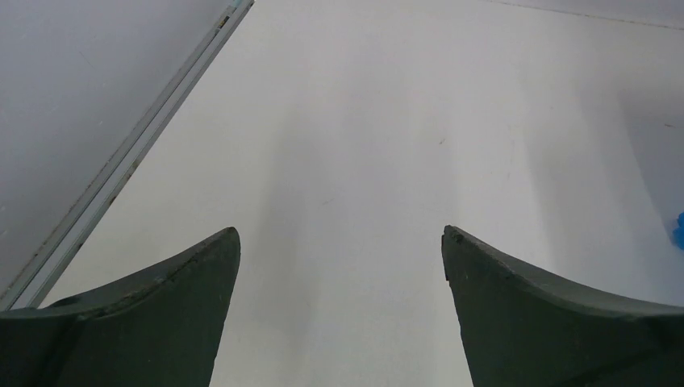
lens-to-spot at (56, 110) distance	27.5 centimetres.
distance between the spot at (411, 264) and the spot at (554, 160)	16.4 centimetres.
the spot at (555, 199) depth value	27.6 centimetres.
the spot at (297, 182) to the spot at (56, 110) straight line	20.1 centimetres.
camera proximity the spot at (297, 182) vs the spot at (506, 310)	The spot at (506, 310).
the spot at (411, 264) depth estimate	24.6 centimetres.
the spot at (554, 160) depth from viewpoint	29.8 centimetres.
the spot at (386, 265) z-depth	24.5 centimetres.
